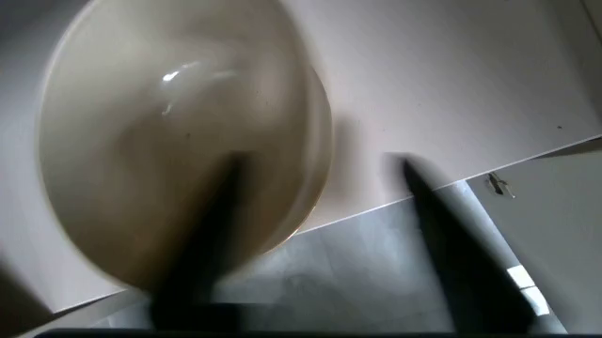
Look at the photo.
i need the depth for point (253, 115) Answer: 15.8 cm
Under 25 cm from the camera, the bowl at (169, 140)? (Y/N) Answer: Y
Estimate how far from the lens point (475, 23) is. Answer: 18.3 cm
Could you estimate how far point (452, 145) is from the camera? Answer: 18.4 cm
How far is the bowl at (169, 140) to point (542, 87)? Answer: 20.9 cm
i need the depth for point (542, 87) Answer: 17.2 cm
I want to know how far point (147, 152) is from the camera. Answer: 16.3 cm
